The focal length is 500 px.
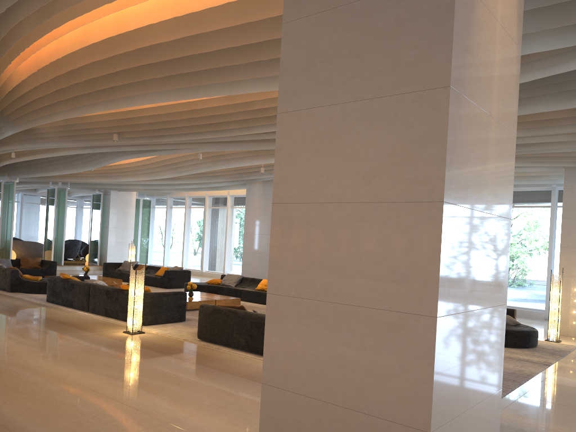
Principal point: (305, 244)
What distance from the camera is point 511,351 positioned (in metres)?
8.40

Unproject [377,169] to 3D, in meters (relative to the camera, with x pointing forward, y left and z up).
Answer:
(2.95, -0.43, 0.45)

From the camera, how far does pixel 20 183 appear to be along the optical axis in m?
22.4

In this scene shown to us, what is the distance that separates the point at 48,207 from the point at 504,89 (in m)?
21.1

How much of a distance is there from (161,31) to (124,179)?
12856 millimetres

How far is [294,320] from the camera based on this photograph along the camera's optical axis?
330cm

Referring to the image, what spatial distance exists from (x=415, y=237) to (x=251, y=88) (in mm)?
4277

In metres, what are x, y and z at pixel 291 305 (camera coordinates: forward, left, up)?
(3.32, 0.09, -0.41)

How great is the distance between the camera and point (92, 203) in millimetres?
22444

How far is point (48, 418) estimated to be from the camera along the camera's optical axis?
425cm

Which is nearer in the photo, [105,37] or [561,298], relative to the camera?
[105,37]

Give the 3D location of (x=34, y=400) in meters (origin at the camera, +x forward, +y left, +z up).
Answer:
(4.67, 2.53, -1.46)

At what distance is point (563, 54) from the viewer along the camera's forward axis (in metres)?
5.02

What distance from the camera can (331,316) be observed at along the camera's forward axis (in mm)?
3117

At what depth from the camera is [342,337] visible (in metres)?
3.06

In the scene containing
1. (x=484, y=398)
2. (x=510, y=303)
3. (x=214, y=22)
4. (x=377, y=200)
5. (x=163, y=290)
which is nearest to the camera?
(x=377, y=200)

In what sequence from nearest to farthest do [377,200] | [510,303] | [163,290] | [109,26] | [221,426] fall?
[377,200] → [221,426] → [109,26] → [510,303] → [163,290]

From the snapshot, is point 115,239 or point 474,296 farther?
point 115,239

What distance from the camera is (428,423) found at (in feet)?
8.84

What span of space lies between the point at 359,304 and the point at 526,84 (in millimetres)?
4789

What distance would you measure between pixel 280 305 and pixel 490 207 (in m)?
1.54

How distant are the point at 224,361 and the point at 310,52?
4494 millimetres

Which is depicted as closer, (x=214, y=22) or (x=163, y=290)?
(x=214, y=22)
